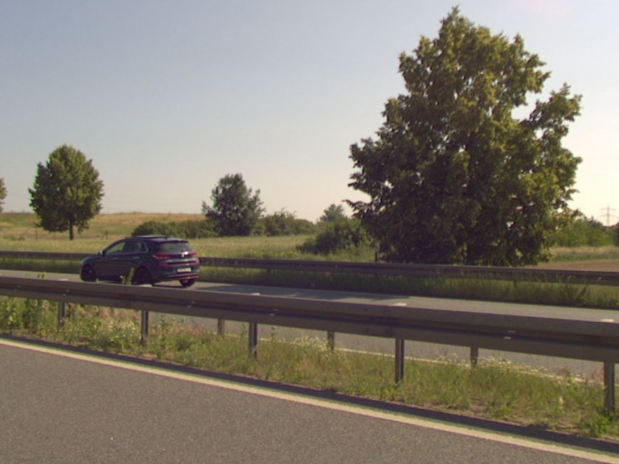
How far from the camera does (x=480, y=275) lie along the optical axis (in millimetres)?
18519

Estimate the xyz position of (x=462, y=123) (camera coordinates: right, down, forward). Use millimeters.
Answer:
(4177, -2877, 20511)

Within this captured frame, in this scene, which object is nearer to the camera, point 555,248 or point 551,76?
point 555,248

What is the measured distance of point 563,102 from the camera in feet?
70.0

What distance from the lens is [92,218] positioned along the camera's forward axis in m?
67.4

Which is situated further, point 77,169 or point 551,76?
point 77,169

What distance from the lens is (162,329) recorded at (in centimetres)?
1261

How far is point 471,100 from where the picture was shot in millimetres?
22534

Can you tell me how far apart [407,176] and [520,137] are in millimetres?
3342

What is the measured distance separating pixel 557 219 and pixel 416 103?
218 inches

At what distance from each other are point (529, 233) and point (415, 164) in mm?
3909

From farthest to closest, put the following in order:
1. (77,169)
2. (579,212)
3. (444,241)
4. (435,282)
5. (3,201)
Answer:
(77,169) → (3,201) → (579,212) → (444,241) → (435,282)

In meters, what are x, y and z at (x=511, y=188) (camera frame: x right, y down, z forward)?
(5.70, -1.22, 21.29)

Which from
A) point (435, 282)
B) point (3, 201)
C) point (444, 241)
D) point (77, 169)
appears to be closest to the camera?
point (435, 282)

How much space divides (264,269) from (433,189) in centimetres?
558

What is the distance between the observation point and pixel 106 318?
1096 cm

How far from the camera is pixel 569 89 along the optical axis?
21353 mm

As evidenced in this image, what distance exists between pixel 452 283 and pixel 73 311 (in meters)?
10.1

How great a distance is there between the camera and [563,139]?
2356cm

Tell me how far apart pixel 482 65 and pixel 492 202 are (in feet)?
12.7

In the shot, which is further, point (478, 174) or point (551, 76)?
point (551, 76)

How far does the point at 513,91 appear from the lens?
75.6 ft

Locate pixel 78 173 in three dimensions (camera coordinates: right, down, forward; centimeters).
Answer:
(-2090, -514, 6727)
